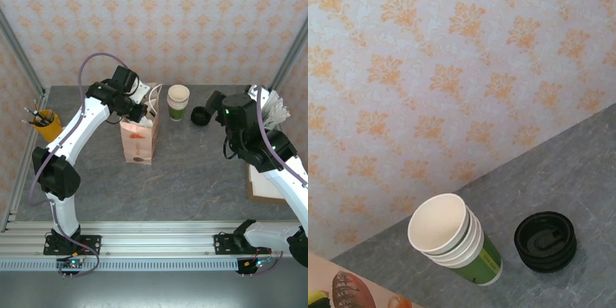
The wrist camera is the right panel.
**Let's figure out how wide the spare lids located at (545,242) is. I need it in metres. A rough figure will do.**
Something like 0.09m.

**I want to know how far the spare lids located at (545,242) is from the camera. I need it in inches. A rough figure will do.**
Looks like 20in.

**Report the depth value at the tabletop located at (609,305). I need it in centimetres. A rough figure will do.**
It's 46cm away.

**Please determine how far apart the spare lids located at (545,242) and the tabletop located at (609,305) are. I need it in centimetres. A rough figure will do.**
I get 12cm.

